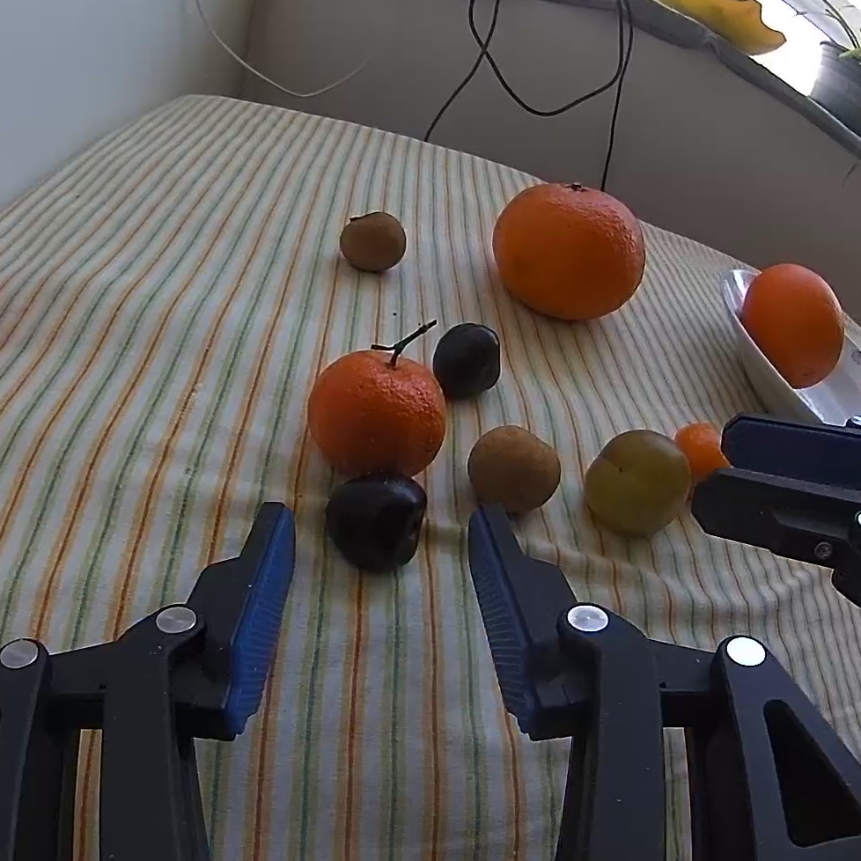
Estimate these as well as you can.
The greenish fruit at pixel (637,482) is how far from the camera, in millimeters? The depth is 146 mm.
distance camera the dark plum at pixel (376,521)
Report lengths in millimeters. Its depth is about 123 mm.
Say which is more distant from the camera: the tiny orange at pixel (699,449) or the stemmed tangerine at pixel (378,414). It's the tiny orange.
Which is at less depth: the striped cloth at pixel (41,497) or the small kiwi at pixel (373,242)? The striped cloth, it seems.
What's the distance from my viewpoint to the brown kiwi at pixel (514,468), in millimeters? Roughly 143 mm.
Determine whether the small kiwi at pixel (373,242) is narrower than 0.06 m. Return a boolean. True
